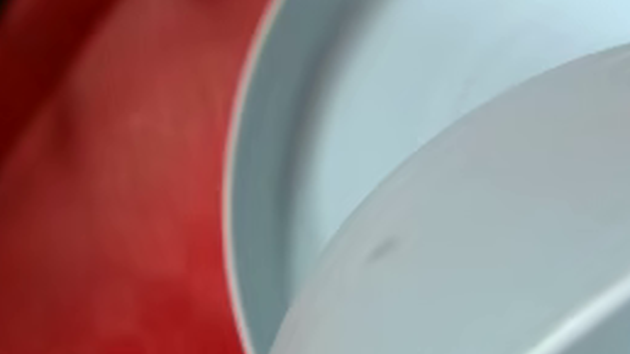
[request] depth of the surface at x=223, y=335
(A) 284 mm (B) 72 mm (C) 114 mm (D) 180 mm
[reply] (D)
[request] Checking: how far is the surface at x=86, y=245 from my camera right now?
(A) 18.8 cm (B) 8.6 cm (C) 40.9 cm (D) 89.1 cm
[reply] (A)
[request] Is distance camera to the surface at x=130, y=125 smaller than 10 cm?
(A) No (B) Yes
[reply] (A)
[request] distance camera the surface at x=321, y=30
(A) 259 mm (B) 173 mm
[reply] (B)
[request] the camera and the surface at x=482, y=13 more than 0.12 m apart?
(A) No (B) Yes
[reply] (B)
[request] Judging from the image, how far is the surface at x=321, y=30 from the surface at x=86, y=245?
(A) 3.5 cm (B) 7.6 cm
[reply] (B)
